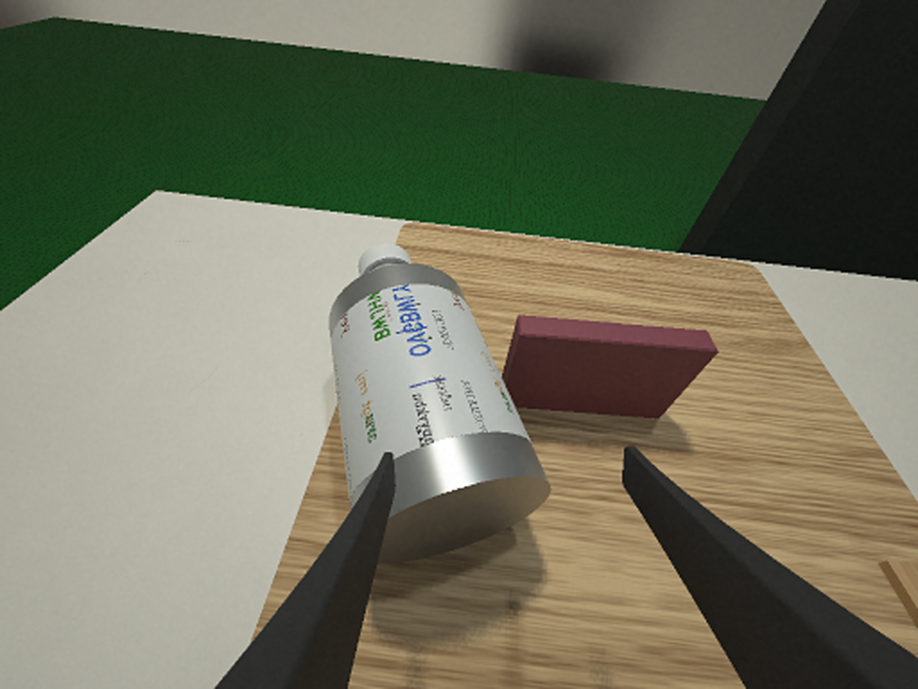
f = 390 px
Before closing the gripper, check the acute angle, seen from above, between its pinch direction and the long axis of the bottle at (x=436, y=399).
74°
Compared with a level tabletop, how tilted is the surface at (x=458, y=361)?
19°
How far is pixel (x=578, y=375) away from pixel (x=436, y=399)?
8.5cm
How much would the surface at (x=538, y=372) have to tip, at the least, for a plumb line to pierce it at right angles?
90°
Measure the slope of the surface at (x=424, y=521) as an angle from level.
90°
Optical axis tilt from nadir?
42°
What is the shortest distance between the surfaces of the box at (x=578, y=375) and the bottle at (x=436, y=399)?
0.9cm
